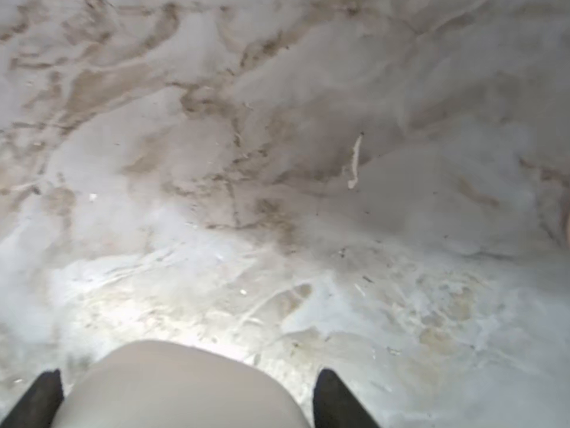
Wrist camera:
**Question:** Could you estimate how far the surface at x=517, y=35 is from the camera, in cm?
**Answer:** 14.7 centimetres

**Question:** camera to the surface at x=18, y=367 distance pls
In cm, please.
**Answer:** 18.2 centimetres

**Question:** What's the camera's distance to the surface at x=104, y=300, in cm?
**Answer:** 17.3 centimetres

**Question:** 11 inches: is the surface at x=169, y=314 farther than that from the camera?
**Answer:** no

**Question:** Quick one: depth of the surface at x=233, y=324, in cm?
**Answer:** 17.1 centimetres

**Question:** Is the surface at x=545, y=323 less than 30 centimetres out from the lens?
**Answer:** yes

